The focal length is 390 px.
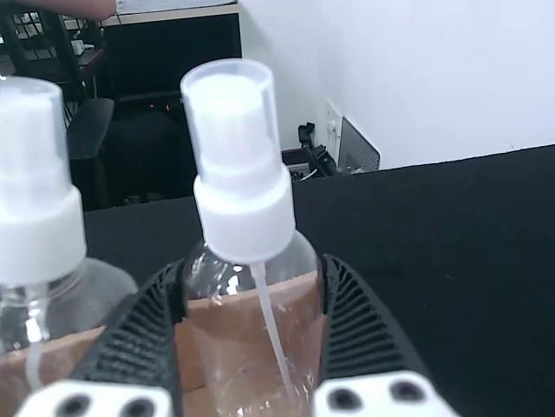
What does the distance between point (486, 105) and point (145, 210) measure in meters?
0.558

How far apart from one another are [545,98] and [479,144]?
0.138m

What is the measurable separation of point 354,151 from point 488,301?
3.040 feet

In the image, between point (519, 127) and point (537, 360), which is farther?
point (519, 127)

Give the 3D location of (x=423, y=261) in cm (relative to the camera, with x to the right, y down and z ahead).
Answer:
(9.3, 3.5, 24.4)

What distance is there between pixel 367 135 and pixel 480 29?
0.444 metres

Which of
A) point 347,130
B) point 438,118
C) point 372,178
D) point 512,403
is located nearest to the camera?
point 512,403

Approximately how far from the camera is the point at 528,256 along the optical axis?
0.245 meters

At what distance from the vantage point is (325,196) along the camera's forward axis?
29.3cm

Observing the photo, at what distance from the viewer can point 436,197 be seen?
290 mm

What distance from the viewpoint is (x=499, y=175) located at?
304 mm

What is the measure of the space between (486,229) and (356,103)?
83.8 cm

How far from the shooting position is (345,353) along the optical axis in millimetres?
88

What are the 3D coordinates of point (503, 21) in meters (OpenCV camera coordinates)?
(0.323, -0.256, 0.551)

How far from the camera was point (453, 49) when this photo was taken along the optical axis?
65.8cm

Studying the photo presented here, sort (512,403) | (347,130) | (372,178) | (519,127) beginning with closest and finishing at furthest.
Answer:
(512,403), (372,178), (519,127), (347,130)

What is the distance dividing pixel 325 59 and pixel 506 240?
1040mm

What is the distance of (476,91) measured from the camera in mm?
629

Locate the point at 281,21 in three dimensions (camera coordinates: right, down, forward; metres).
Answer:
(0.029, -0.586, 1.265)

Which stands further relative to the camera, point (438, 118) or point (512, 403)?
point (438, 118)

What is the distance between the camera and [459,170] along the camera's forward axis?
1.021 feet

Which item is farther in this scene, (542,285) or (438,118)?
(438,118)

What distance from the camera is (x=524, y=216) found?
0.893 ft
